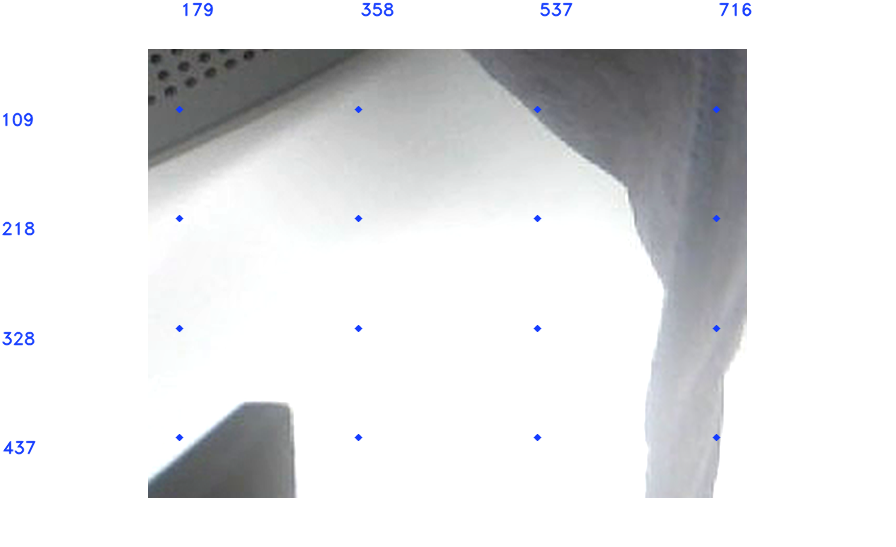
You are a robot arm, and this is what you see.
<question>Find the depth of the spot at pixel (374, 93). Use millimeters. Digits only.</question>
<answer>560</answer>
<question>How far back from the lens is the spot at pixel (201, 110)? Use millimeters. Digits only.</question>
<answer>527</answer>
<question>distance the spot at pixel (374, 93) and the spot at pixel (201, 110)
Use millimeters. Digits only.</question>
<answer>90</answer>
